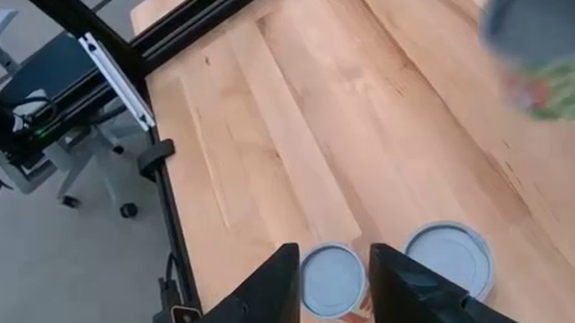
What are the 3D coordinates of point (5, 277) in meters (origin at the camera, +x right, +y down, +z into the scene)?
(-1.331, 0.549, 1.962)

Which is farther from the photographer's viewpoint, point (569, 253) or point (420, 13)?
point (420, 13)

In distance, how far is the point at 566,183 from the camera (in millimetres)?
347

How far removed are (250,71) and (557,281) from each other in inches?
17.07

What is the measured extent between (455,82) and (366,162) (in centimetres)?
12.4

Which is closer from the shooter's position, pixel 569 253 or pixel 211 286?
pixel 569 253

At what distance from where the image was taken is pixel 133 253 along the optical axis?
1668 millimetres

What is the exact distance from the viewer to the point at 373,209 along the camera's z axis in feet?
1.36

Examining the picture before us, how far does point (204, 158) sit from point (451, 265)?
352mm

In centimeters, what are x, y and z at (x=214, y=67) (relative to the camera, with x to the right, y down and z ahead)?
(-10.5, -13.6, 61.7)

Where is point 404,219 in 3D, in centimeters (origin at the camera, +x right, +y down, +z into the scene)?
(11.3, 5.6, 39.5)

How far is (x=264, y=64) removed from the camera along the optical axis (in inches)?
22.60

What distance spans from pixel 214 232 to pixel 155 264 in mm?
1225

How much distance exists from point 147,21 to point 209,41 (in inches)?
6.60

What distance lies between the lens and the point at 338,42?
1.745 feet

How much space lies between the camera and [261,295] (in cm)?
7.3

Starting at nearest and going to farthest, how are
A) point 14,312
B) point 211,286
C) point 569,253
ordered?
point 569,253, point 211,286, point 14,312

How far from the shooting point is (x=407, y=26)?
0.49m

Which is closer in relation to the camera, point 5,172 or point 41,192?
point 5,172

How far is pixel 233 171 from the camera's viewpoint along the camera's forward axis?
0.52 m

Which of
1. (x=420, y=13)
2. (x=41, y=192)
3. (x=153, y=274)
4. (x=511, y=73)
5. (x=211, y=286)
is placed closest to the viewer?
(x=511, y=73)

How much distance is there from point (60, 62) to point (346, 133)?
1527 mm

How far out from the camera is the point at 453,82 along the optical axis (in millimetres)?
437
